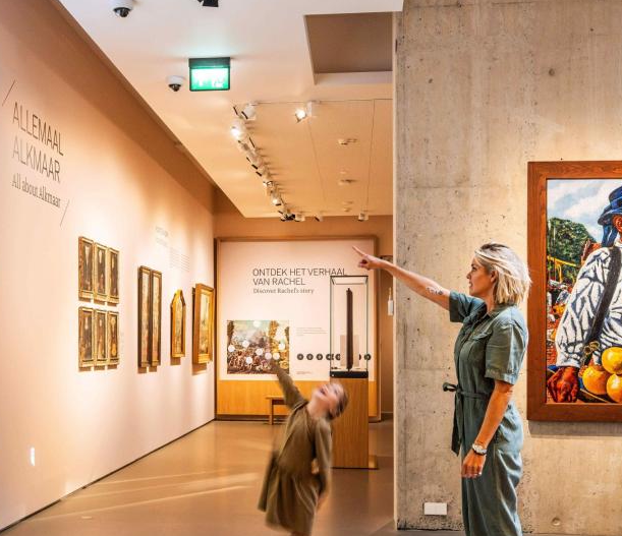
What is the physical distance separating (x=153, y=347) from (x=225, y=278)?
5508mm

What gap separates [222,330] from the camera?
15.6 meters

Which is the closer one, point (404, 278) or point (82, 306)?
point (404, 278)

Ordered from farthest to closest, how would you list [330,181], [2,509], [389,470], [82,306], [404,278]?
1. [330,181]
2. [389,470]
3. [82,306]
4. [2,509]
5. [404,278]

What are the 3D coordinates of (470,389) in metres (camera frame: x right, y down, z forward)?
(0.74, 0.56, 3.80)

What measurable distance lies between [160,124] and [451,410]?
6485 mm

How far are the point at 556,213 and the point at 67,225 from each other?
13.4 ft

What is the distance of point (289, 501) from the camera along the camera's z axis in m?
4.03

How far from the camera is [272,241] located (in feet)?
52.0

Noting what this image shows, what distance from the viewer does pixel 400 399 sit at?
6168 millimetres

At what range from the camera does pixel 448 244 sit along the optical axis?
6.24 metres

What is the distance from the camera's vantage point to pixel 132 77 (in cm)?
739

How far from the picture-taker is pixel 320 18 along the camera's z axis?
7.82 metres

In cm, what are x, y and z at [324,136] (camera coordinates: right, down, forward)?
(14, -154, 981)

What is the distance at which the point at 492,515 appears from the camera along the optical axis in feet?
11.8

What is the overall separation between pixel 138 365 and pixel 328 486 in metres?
6.05

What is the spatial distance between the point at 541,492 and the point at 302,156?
19.5 feet

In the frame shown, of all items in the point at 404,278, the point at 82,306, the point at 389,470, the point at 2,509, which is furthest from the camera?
the point at 389,470

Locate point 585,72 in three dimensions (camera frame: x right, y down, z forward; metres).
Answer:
(2.02, -1.43, 6.35)

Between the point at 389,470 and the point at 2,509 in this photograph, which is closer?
the point at 2,509

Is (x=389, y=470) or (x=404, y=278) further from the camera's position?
(x=389, y=470)

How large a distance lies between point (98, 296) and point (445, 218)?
3.65 meters

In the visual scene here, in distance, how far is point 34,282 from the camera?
633 centimetres
